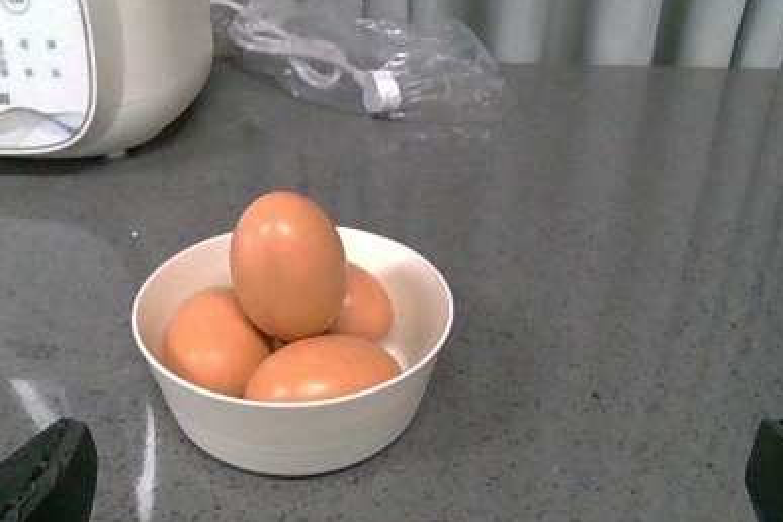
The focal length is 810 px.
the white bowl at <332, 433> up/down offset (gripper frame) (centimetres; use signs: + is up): -11.6
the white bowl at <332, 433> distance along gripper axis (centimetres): 13.0
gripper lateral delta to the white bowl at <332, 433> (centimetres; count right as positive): -1.1
